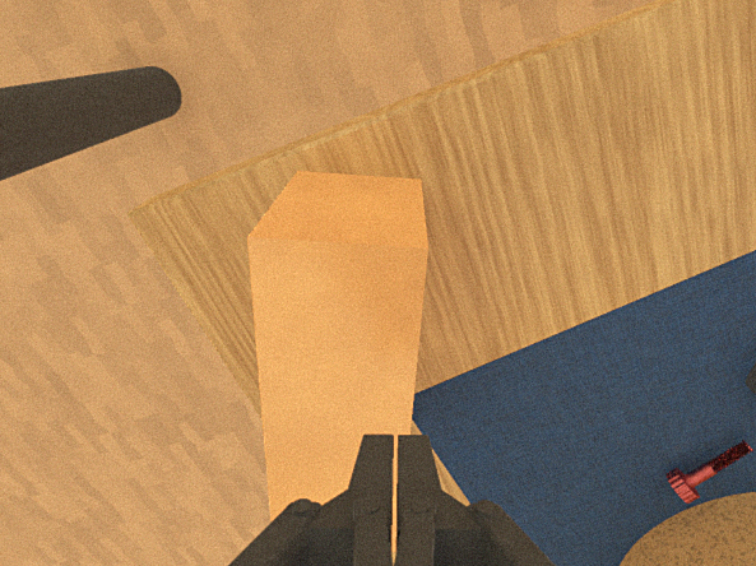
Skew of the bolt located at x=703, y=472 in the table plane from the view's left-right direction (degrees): 49
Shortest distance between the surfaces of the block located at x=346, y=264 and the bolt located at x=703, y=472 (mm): 165
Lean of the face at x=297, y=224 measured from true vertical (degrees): 0
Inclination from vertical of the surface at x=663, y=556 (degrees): 8
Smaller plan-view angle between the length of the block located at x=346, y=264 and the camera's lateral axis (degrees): 87
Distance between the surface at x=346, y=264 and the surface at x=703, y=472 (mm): 264
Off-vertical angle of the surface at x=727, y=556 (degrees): 8
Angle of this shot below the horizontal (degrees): 63
